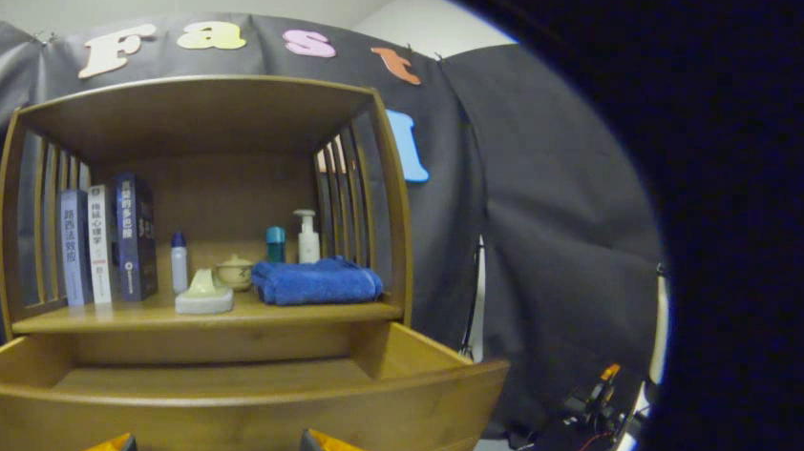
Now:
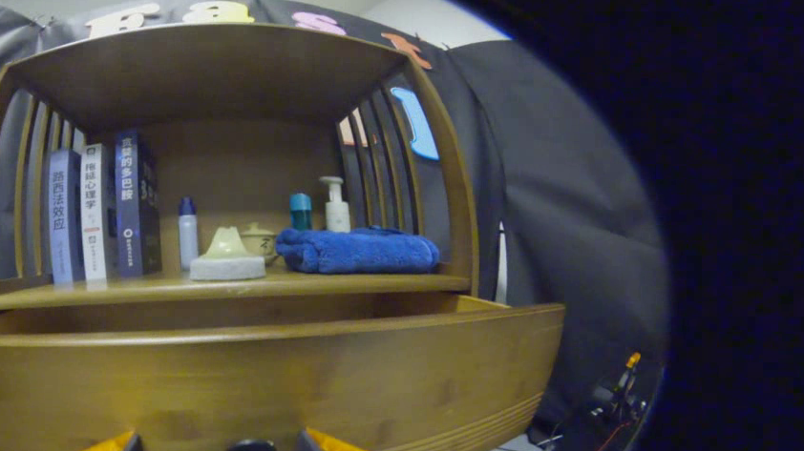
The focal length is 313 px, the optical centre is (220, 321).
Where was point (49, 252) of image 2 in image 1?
[64, 280]
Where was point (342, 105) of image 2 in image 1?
[316, 140]
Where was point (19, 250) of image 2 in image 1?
[40, 277]
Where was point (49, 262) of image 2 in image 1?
[64, 289]
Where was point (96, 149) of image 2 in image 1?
[100, 190]
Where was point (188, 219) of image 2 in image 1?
[179, 251]
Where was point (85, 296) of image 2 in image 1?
[94, 325]
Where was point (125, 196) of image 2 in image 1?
[126, 235]
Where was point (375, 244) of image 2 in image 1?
[322, 281]
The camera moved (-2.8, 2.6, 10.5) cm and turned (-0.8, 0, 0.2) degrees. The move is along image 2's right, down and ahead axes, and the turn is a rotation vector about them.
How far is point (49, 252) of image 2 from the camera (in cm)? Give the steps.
Same point in image 1: (64, 280)
Lens distortion: too large to triangulate
Depth by eye: about 41.4 cm
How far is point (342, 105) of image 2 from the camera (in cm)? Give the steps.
Same point in image 1: (316, 140)
Lens distortion: too large to triangulate
Depth by eye: about 42.5 cm
